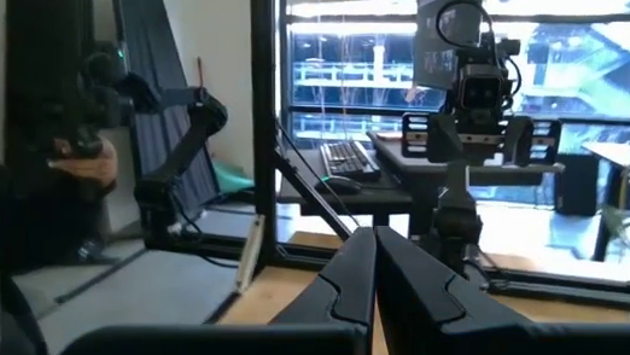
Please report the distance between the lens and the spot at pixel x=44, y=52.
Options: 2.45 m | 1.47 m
2.45 m
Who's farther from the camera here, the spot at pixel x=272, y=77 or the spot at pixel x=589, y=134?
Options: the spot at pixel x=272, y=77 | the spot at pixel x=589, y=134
the spot at pixel x=589, y=134
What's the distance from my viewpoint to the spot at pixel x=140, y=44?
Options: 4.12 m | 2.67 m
2.67 m
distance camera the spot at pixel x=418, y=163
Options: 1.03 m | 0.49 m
1.03 m
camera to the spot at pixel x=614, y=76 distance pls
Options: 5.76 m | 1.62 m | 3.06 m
3.06 m
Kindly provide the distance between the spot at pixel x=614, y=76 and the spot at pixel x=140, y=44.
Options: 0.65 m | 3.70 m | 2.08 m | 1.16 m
3.70 m
